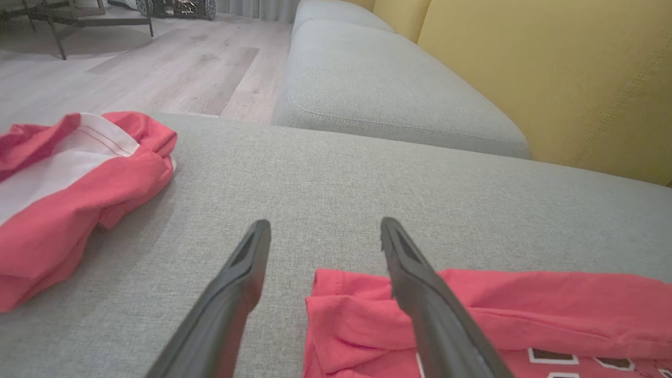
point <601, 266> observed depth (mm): 245
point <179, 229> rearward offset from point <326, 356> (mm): 66
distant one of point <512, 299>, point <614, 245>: point <614, 245>
